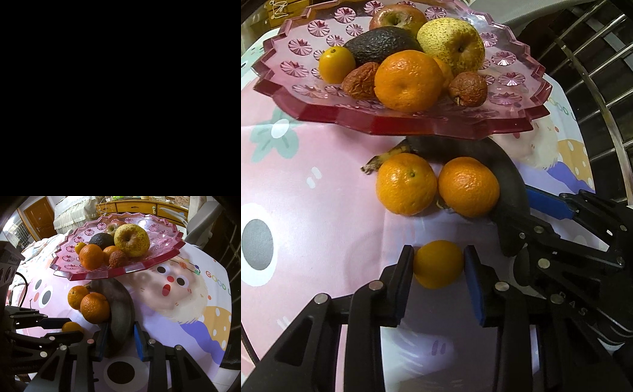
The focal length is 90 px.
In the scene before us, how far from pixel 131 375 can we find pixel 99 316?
0.323ft

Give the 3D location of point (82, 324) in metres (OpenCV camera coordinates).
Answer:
(-0.065, 0.042, 0.145)

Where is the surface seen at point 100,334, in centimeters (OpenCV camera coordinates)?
(-2.1, 3.7, 9.1)

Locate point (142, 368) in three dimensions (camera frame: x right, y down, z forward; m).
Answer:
(0.031, 0.098, 0.103)

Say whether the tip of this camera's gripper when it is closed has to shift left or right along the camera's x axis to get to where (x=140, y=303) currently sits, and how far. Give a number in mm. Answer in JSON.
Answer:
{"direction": "right", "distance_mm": 31}

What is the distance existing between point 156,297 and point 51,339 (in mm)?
158

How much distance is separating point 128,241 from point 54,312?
209mm

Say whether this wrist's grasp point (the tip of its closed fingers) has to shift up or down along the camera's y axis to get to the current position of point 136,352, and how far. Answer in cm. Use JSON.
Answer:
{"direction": "down", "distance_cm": 3.9}

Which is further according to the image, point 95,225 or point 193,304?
point 95,225

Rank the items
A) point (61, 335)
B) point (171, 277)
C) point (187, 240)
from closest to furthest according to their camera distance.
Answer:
point (61, 335) < point (171, 277) < point (187, 240)

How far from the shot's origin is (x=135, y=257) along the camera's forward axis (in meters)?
0.163

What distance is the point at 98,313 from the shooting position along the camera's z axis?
4.37 inches

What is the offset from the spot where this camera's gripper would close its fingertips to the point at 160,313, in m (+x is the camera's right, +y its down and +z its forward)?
(0.060, -0.015, 0.002)

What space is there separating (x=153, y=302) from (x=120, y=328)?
0.068 meters

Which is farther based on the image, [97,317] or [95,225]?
[95,225]

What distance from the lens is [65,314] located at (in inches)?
6.23

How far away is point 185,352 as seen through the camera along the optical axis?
0.182 feet

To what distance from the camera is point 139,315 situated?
0.448ft

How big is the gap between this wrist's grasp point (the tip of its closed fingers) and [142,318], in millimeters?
32

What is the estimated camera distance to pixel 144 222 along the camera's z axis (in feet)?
0.606

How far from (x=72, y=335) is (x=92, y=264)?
10.7cm

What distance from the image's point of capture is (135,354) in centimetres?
11.3

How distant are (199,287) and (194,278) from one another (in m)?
0.024

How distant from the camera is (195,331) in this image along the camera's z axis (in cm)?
10.7

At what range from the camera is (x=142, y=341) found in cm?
8.0

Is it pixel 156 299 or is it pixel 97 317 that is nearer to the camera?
pixel 97 317

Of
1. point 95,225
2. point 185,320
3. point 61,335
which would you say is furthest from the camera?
point 95,225
